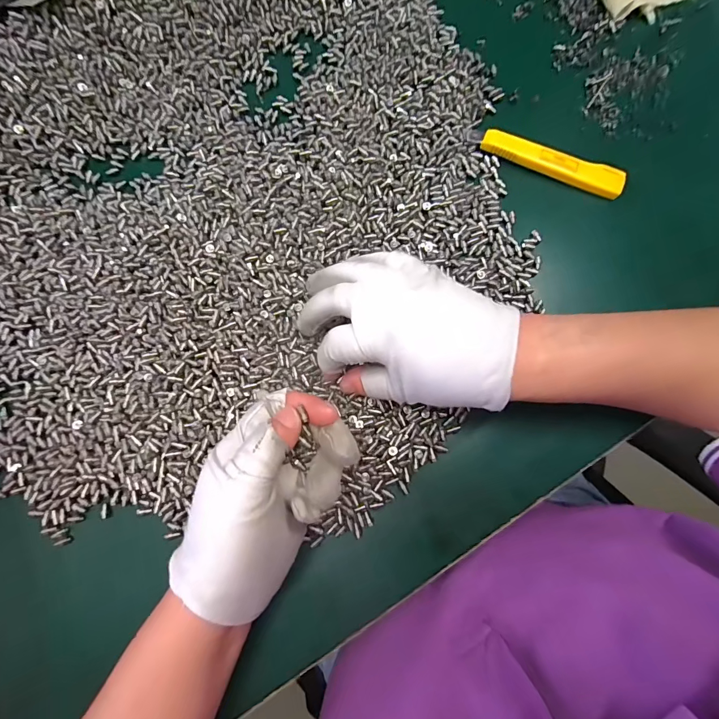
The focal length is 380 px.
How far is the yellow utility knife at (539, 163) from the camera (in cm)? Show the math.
Edge pixels: (468, 134), (624, 188)
True span across the view: about 13.1 cm
Span in the image = sqrt((624 - 468)^2 + (188 - 134)^2) = 165 px
Distance from the camera = focal length * true span / span in the image = 380 * 13.1 / 165 = 30.2 cm
